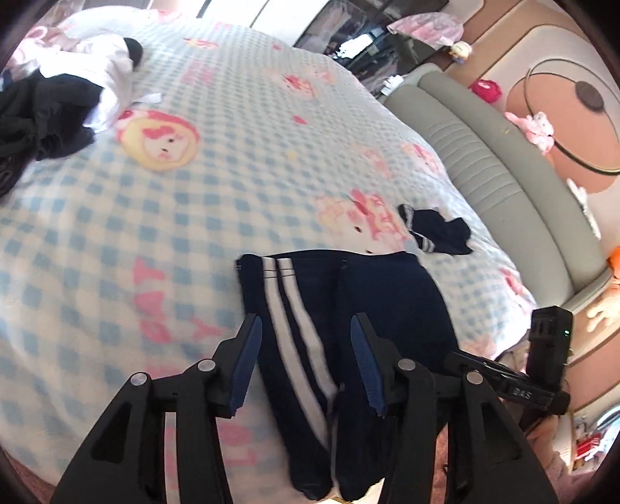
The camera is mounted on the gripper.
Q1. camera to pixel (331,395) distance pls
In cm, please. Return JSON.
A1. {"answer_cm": 16.0}

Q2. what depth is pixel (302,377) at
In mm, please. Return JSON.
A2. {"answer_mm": 157}

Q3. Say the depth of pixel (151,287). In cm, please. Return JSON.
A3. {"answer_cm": 13.9}

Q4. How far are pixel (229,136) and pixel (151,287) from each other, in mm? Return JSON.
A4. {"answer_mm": 243}

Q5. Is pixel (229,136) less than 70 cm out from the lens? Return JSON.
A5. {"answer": true}

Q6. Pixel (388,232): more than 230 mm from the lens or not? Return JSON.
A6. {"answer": true}

